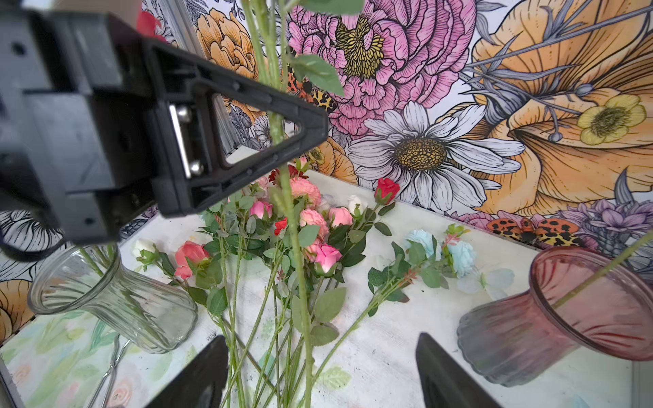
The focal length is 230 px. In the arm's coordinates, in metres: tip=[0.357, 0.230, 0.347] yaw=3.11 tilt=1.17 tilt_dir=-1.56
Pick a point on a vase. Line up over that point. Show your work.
Vase: pixel (515, 336)
Going straight down, the gripper lands at: (342, 400)
Gap right in the picture ~ 0.214 m
Gap up in the picture ~ 0.052 m
Picture right, in the arm's axes = (cos(yaw), sin(yaw)) = (cos(3.11), sin(3.11)) = (-1.000, 0.032)
Picture up, in the arm's axes = (-sin(yaw), cos(yaw)) = (-0.032, -1.000)
Move = gap right * picture right + gap up * picture up = 0.214 * (-1.000, 0.032) + 0.052 * (-0.032, -1.000) = (-0.216, -0.045) m
Goal = tip + move = (0.357, 0.230) + (-0.216, -0.045) = (0.141, 0.185) m
Distance to move = sqrt((-0.216)**2 + (-0.045)**2) = 0.221 m
Lined up before moving (within 0.02 m)? 0.221 >= 0.02, so no
